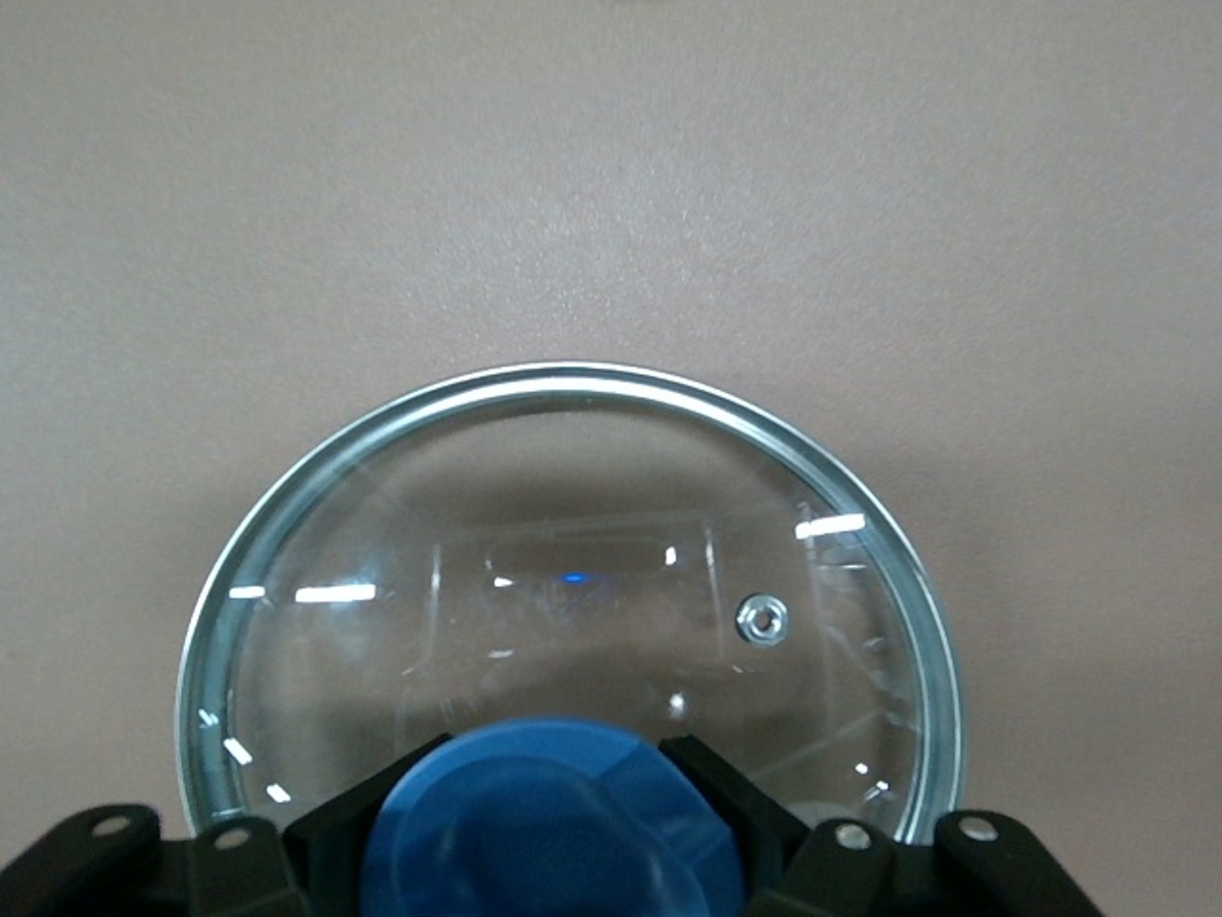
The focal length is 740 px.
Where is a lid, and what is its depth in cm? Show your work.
Position in the image: (548, 539)
Edge pixels: (203, 593), (936, 604)
Size in pixels = √((936 − 203)² + (604 − 593)²) = 733 px
True size ≈ 17.2 cm
Depth = focal length × true size / size in pixels = 740 × 17.2 / 733 = 17.4 cm
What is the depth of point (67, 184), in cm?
16.8
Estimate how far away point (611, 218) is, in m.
0.17
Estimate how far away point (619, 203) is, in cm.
17.1
